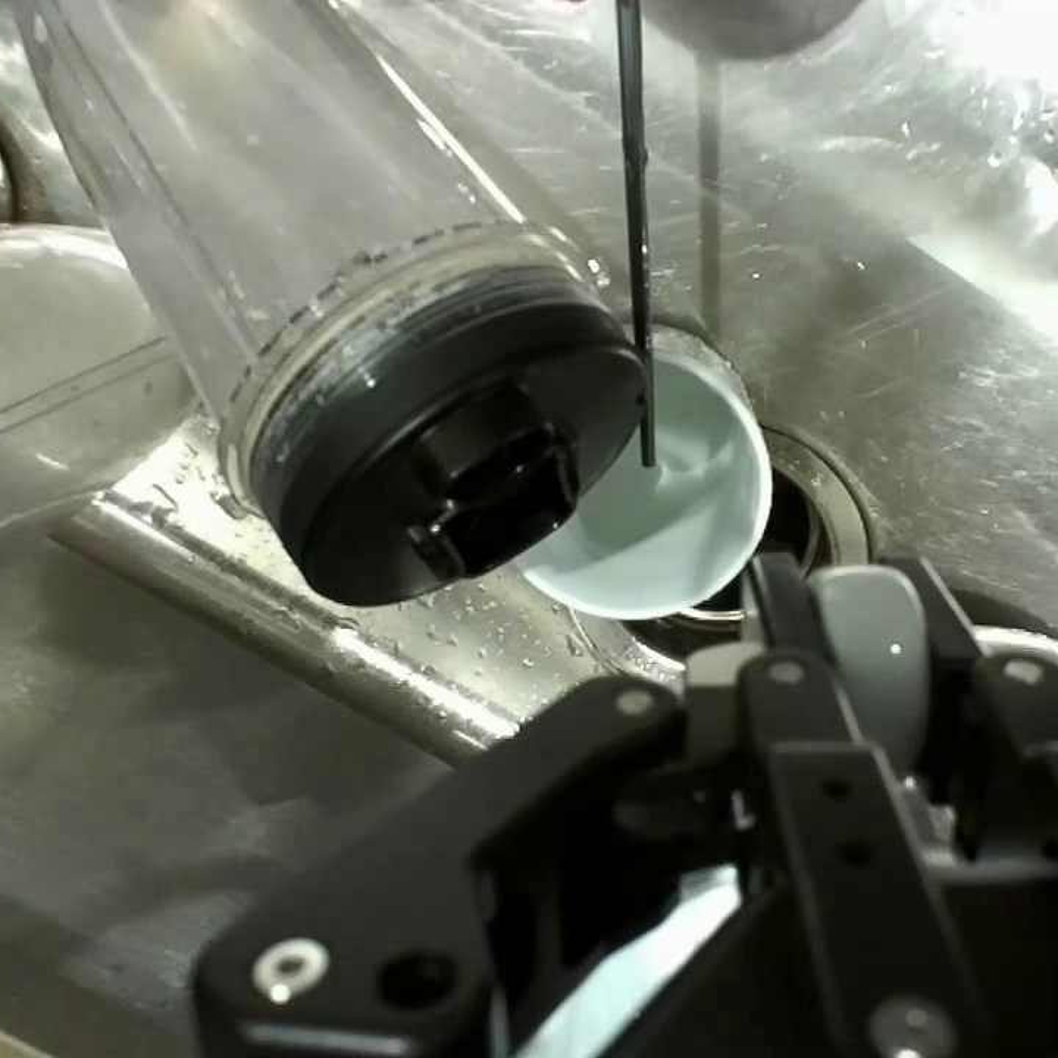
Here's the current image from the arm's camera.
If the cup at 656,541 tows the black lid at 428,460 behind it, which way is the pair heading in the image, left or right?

Right.

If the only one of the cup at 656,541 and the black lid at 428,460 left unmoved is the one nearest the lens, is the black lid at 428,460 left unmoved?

Yes.

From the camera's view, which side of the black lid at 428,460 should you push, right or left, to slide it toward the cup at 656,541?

Left.

